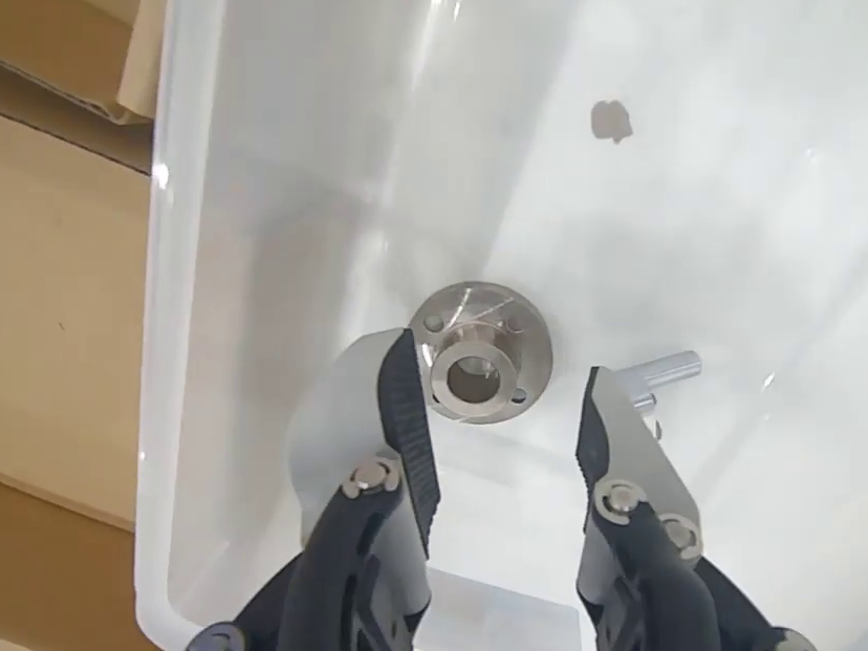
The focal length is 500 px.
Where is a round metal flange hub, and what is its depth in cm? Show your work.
Position in the image: (483, 343)
Edge pixels: (470, 282), (499, 421)
Size in pixels = √((499 - 470)² + (421 - 282)²) = 142 px
Actual size ≈ 5.0 cm
Depth = focal length × actual size / size in pixels = 500 × 5.0 / 142 = 17.6 cm
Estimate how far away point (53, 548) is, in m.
0.219
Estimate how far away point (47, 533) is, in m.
0.222
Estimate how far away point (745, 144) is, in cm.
15.0
